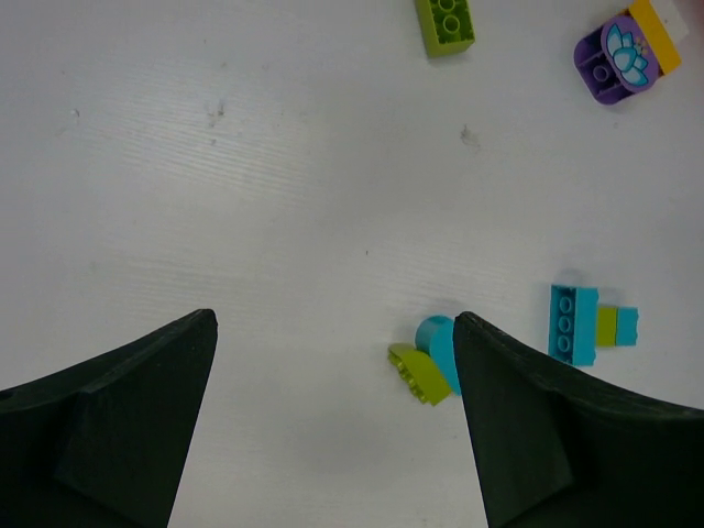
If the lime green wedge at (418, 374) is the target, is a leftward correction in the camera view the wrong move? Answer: Yes
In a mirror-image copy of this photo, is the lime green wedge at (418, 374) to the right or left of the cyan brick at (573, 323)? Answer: Right
